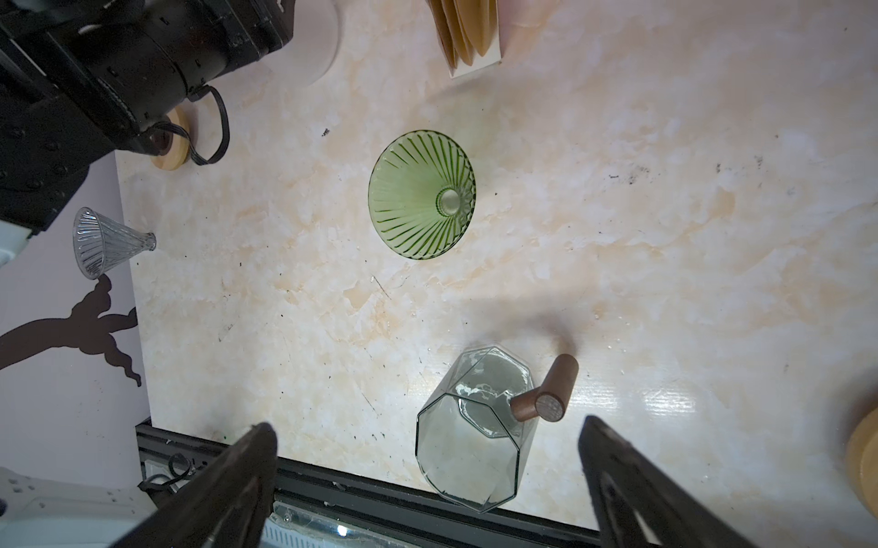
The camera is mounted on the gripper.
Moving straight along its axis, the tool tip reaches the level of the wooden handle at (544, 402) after 0.08 m.
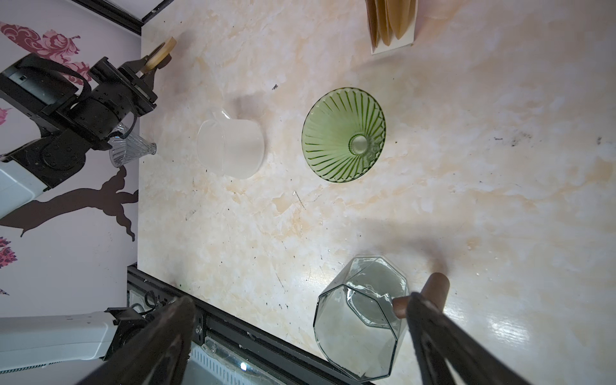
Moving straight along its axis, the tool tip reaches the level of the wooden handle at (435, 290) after 0.07 m.
